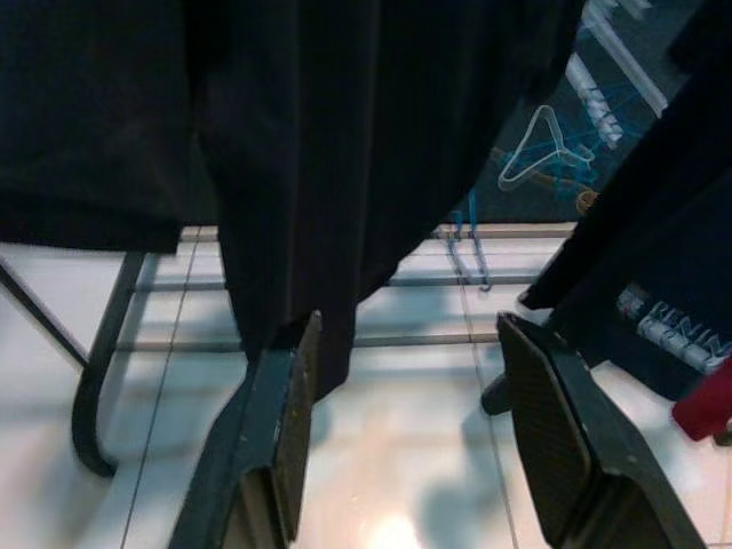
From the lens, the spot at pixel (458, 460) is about 67 centimetres away.
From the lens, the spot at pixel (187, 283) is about 87 centimetres away.
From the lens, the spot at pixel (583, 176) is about 110 centimetres away.
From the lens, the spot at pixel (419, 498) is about 64 centimetres away.
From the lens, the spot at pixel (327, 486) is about 64 centimetres away.
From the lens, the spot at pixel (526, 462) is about 9 centimetres away.
